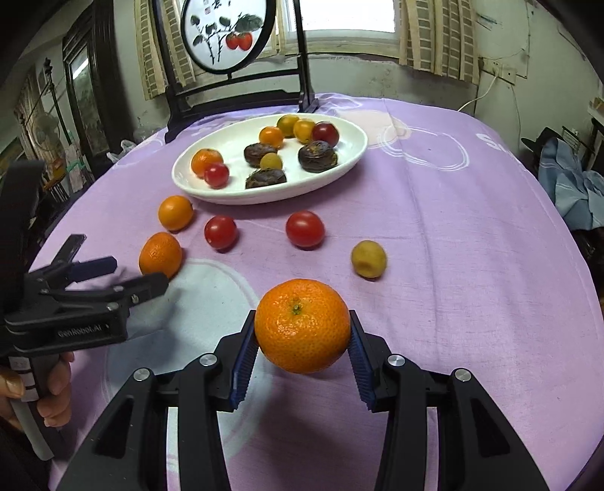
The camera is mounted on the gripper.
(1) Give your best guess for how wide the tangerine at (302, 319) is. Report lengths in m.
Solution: I'd say 0.042 metres.
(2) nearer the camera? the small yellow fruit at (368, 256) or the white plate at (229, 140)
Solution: I'd say the small yellow fruit.
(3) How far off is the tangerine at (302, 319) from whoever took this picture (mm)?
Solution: Its depth is about 91 millimetres.
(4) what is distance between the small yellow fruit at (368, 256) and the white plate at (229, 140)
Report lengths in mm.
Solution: Roughly 314 millimetres in a straight line.
